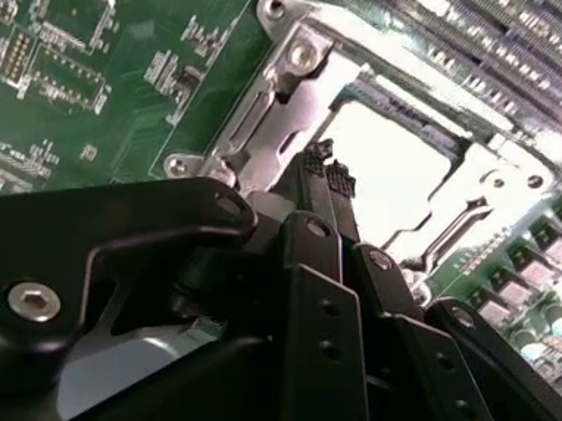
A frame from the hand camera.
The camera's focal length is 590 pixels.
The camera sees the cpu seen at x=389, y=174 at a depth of 17.1 centimeters.
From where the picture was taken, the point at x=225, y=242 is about 10.9 centimeters away.
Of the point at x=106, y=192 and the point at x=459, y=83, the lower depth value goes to the point at x=106, y=192.
